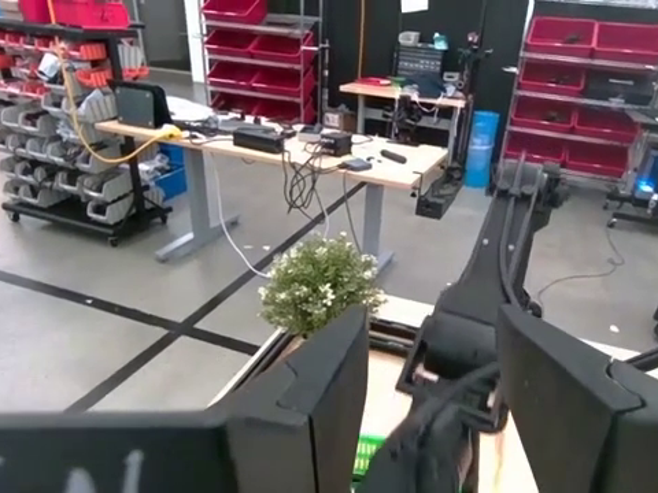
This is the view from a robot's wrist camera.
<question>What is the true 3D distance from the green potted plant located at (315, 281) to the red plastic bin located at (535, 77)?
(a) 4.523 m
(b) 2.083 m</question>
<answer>a</answer>
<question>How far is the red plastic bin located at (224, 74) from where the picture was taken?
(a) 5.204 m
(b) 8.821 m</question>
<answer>a</answer>
